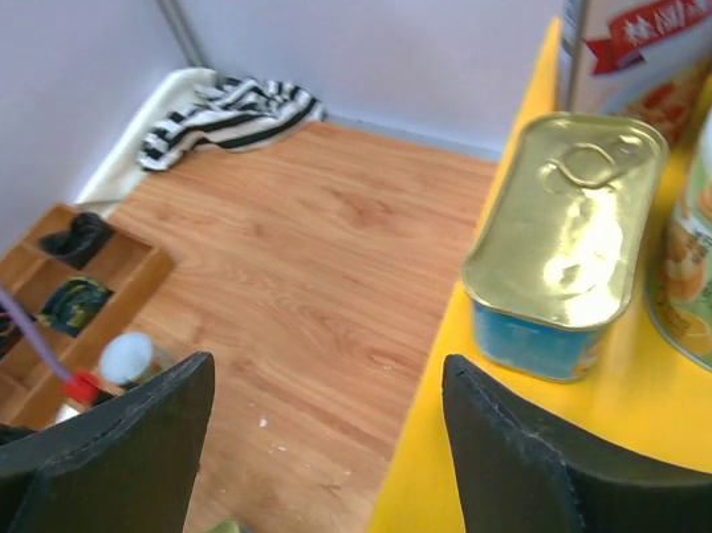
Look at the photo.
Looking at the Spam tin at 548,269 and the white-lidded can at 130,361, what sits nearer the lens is the Spam tin.
